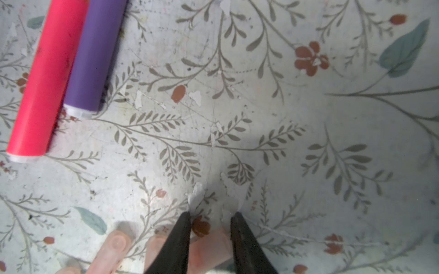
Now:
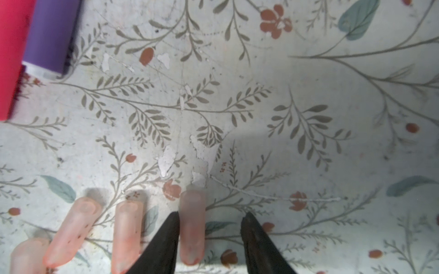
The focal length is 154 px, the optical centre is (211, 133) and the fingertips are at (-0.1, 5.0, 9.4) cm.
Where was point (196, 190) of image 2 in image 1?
[225, 228]
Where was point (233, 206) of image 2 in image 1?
[264, 246]
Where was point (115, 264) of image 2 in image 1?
out of view
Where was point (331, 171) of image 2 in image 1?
[371, 213]
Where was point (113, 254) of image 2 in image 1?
out of view
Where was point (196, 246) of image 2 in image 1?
out of view
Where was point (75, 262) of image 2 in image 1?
out of view
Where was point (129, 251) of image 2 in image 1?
out of view
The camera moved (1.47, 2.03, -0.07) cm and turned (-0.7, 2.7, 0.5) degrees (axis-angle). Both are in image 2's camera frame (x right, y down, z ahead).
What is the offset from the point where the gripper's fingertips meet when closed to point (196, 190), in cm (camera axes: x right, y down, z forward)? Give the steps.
Same point in image 1: (225, 228)
Lens distortion: small
Without the rotation = (225, 228) rotated by (0.7, -2.7, -0.5) degrees = (218, 225)
Disparity in y = 225 - 190 = 35 px
Pixels from centre = 225 - 133 = 92 px
Depth = (focal length * move down - pixels from centre * move ahead) / disparity = (154 * 2.03 - 92 * (-0.07)) / 35 = (312.62 - (-6.44)) / 35 = 319.06 / 35 = 9.1 cm
Right of the camera ~ -0.9 cm
Down from the camera ~ 3.1 cm
Offset = (right, down, depth) - fingertips = (-0.9, 3.1, 9.1) - (-0.1, 5.0, 9.4) = (-0.8, -1.9, -0.3) cm
Is that point where the fingertips would close? no
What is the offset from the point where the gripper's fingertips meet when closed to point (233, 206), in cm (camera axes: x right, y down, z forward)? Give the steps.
Same point in image 1: (264, 246)
Lens distortion: small
Without the rotation = (264, 246) rotated by (0.7, -2.7, -0.5) degrees = (257, 241)
Disparity in y = 241 - 206 = 35 px
Pixels from centre = 241 - 133 = 108 px
Depth = (focal length * move down - pixels from centre * move ahead) / disparity = (154 * 2.03 - 108 * (-0.07)) / 35 = (312.62 - (-7.56)) / 35 = 320.18 / 35 = 9.1 cm
Right of the camera ~ 1.3 cm
Down from the camera ~ 4.1 cm
Offset = (right, down, depth) - fingertips = (1.3, 4.1, 9.1) - (-0.1, 5.0, 9.4) = (1.4, -0.9, -0.3) cm
Is that point where the fingertips would close? yes
